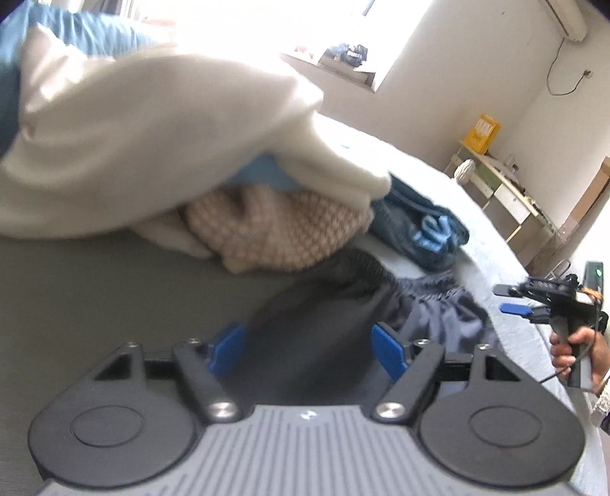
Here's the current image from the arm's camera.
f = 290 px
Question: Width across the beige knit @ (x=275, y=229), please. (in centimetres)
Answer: ~8.4 cm

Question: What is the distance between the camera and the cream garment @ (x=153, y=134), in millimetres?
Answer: ~208 mm

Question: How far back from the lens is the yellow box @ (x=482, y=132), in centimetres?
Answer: ~153.6 cm

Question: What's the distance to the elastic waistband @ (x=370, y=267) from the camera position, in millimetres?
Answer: ~345 mm

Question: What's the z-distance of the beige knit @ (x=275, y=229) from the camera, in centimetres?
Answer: ~29.2 cm

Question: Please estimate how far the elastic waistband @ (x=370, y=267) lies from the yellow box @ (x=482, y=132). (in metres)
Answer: ~1.875 m

